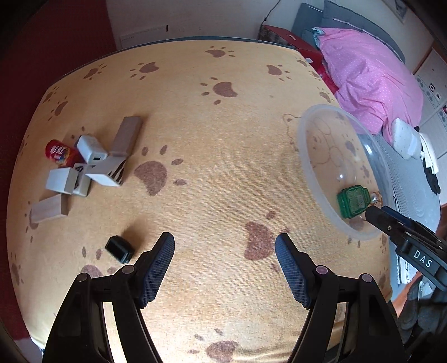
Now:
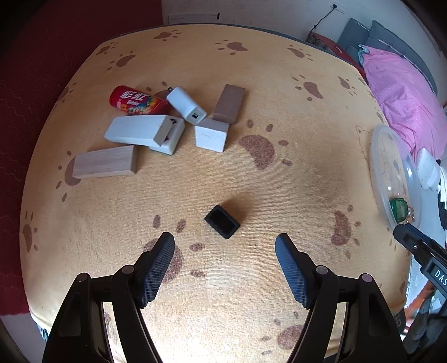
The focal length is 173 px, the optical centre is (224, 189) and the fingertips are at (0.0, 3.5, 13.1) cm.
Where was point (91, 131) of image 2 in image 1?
[40, 183]
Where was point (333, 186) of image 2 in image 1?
[242, 196]
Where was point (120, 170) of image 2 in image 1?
[56, 214]
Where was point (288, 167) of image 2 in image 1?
[181, 187]
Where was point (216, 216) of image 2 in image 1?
[110, 246]
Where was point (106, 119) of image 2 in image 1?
[48, 170]
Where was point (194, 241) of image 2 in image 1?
[109, 266]
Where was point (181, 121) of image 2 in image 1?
[87, 166]
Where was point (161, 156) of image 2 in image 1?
[80, 198]
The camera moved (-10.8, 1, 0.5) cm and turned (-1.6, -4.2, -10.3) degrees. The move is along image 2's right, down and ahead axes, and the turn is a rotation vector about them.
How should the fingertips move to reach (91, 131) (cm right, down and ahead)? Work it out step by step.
In image 1: (40, 183)
Lens distortion: too large to triangulate
Estimated depth: about 17.8 cm
Right of the camera: about -18.6 cm
Down from the camera: about -8.1 cm
Offset = (right, down, depth) - fingertips = (-18.6, -8.1, 17.8) - (0.0, 3.5, 13.1) = (-18.6, -11.6, 4.7) cm
Between the fingers? no
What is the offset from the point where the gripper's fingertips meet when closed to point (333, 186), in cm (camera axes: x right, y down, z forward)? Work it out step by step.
In image 1: (242, 196)
Lens distortion: too large to triangulate
Estimated depth: about 19.1 cm
Right of the camera: about 14.2 cm
Down from the camera: about -0.3 cm
Offset = (right, down, depth) - fingertips = (14.2, -0.3, 19.1) - (0.0, 3.5, 13.1) = (14.2, -3.8, 6.0) cm
Between the fingers? no
